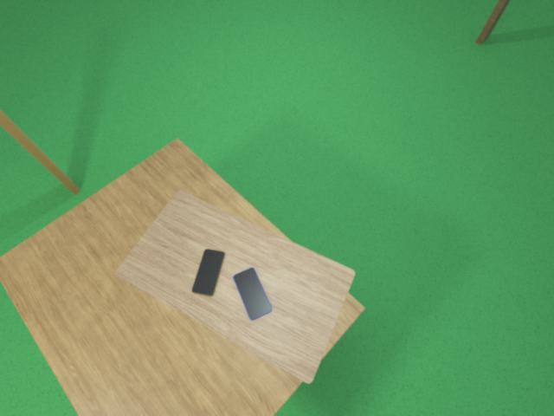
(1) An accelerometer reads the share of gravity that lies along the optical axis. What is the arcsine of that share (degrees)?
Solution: 61 degrees
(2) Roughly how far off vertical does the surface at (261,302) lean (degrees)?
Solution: 90 degrees
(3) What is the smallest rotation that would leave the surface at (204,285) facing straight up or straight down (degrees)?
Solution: 0 degrees
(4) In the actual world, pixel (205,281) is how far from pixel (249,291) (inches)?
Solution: 6in
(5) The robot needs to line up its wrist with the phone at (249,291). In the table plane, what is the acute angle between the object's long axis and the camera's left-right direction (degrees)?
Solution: 65 degrees
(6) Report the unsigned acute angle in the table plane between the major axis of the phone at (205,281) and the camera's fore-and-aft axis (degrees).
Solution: 12 degrees
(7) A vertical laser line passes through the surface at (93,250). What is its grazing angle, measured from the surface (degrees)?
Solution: 90 degrees
